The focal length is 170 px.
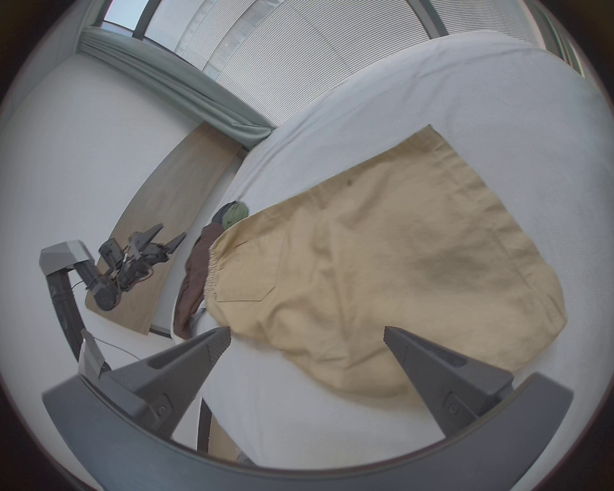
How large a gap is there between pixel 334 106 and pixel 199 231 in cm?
99.0

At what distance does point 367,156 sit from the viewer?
23.7 cm

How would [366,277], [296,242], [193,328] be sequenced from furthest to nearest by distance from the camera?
[193,328], [296,242], [366,277]

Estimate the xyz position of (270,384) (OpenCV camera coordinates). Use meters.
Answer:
(-0.045, 0.174, 0.168)

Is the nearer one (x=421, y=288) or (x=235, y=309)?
(x=421, y=288)

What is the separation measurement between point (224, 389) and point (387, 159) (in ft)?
1.46

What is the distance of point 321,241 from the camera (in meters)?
0.21

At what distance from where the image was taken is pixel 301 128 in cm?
58.7

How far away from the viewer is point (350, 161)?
0.855 ft

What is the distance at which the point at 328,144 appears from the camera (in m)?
0.35

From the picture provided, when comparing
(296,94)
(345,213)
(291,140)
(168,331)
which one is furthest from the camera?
(296,94)

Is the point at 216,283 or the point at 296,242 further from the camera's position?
the point at 216,283

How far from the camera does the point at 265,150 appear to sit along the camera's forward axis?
2.689 feet

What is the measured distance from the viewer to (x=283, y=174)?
1.470 feet

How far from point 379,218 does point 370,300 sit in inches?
3.56

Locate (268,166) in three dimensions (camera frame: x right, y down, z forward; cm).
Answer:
(-14.6, -31.3, 60.1)

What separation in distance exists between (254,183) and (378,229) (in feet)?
1.87

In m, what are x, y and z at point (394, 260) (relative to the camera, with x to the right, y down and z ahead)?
(0.084, 0.013, 0.146)

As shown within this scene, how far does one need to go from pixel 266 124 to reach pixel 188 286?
1.21 metres

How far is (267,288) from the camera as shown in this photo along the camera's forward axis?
0.23 m

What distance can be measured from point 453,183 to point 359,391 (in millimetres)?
213

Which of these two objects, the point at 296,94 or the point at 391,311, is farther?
the point at 296,94
